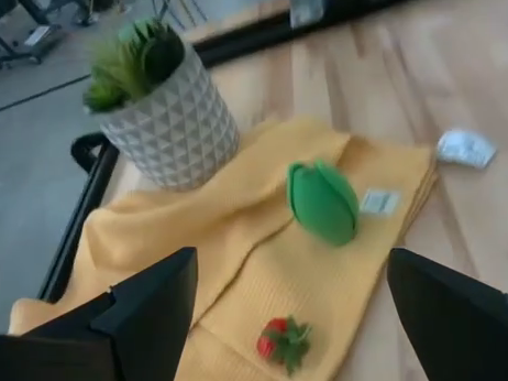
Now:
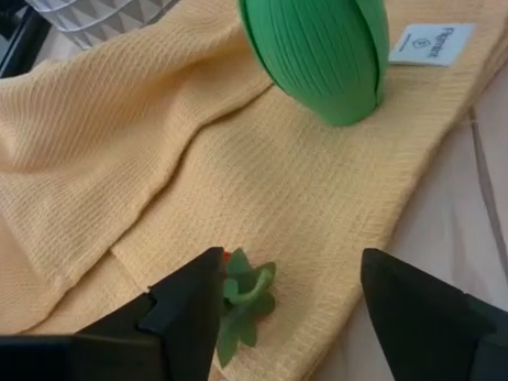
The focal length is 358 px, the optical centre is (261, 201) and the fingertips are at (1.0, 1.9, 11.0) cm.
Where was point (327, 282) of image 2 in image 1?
[336, 334]
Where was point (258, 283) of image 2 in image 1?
[305, 332]
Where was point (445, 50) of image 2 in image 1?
[387, 206]
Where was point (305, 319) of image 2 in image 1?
[326, 353]
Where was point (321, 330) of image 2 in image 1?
[335, 358]
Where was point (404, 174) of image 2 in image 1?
[371, 276]
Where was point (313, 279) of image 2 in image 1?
[329, 332]
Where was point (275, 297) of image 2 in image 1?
[309, 343]
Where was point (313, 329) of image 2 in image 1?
[331, 358]
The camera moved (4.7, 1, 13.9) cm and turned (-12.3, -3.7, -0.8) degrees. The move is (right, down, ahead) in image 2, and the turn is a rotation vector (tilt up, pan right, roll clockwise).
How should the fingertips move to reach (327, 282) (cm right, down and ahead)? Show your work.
In image 1: (336, 334)
Lens distortion: small, but there's too little parallax to triangulate reliably
Estimated depth ≈ 14.0 cm
Right of the camera = (x − centre x) × depth / focal length = (327 − 261) × 14.0 / 358 = 2.6 cm
Down from the camera = (y − centre y) × depth / focal length = (282 − 201) × 14.0 / 358 = 3.2 cm
Offset = (right, down, depth) − fingertips = (2.6, 3.2, 14.0) − (1.0, 1.9, 11.0) = (1.6, 1.3, 3.0) cm
Would the fingertips close on that exact spot? no
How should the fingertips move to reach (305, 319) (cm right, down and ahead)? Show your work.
In image 1: (326, 353)
Lens distortion: small
Corrected for the turn = (326, 353) rotated by (12.3, 3.7, 0.8) degrees = (344, 271)
Parallax in y = 271 − 319 = -48 px
Pixels from centre = 271 − 201 = 70 px
Depth = (focal length × move down − pixels from centre × move ahead) / parallax = (358 × 1 − 70 × 13.9) / (-48) = (358 − 973) / (-48) = -615 / (-48) = 12.8 cm
Right of the camera = (x − centre x) × depth / focal length = (305 − 261) × 12.8 / 358 = 1.6 cm
Down from the camera = (y − centre y) × depth / focal length = (319 − 201) × 12.8 / 358 = 4.2 cm
Offset = (right, down, depth) − fingertips = (1.6, 4.2, 12.8) − (1.0, 1.9, 11.0) = (0.6, 2.3, 1.8) cm
Would the fingertips close on that exact spot? no
